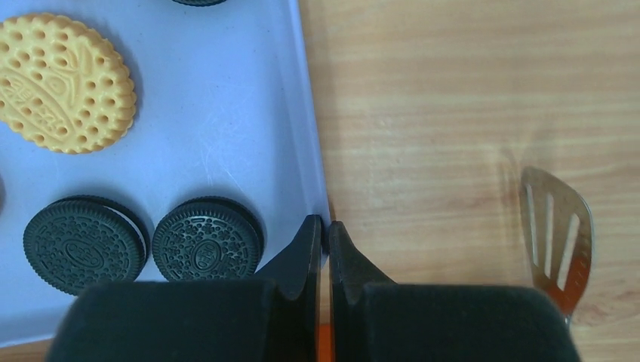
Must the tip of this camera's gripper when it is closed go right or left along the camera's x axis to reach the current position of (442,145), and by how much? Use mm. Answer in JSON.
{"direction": "right", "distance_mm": 52}

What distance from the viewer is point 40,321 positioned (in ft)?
0.531

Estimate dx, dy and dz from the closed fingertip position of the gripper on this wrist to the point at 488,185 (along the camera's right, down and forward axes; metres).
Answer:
(0.077, -0.018, 0.004)

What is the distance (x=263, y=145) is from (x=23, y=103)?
0.288 feet

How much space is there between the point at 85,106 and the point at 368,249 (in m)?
0.132

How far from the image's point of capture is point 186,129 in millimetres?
132

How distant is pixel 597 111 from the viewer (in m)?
0.144

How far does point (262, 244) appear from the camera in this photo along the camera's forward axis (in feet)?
0.485

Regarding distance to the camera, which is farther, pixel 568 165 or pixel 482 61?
pixel 568 165

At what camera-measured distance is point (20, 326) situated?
0.532 ft

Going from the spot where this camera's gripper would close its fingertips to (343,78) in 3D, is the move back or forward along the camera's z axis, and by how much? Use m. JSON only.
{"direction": "back", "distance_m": 0.020}

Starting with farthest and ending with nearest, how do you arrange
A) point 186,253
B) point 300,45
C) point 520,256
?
point 520,256, point 186,253, point 300,45

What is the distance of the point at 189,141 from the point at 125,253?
57 millimetres

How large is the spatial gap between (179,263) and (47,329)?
8.6 centimetres

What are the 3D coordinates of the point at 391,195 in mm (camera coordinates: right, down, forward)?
(30, 5, 151)

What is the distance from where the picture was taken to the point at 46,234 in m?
0.135

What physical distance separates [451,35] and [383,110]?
3.9 centimetres

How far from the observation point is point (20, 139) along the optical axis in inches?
5.13

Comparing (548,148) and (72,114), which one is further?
(548,148)

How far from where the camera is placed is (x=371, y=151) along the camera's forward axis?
142 mm

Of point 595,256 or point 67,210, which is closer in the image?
point 67,210

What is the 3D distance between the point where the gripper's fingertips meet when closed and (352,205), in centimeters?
1.6

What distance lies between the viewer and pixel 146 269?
0.155 metres

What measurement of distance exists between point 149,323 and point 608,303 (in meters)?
0.249

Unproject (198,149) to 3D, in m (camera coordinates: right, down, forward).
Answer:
(-0.053, -0.014, 0.135)

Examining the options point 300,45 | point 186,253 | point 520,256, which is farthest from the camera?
point 520,256

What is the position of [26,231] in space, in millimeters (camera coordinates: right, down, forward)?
(-125, 20, 135)
